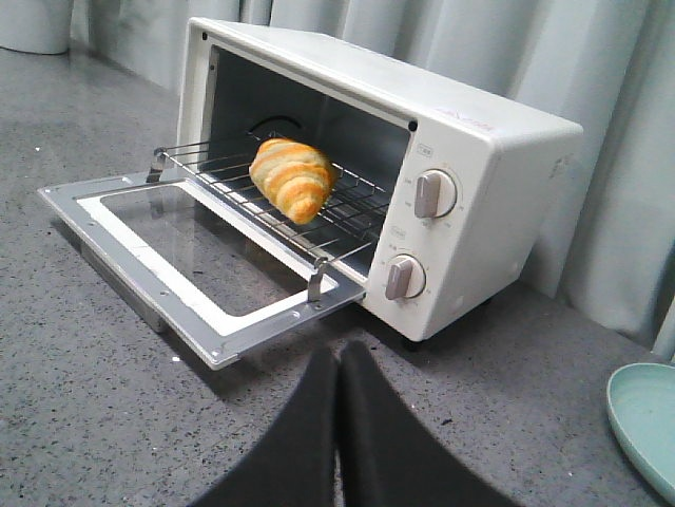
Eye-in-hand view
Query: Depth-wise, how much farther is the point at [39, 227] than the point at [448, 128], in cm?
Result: 12.8 centimeters.
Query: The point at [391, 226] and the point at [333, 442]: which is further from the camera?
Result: The point at [391, 226].
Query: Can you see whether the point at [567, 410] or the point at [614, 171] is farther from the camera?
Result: The point at [614, 171].
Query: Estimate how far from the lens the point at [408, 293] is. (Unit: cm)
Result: 41.9 centimeters.
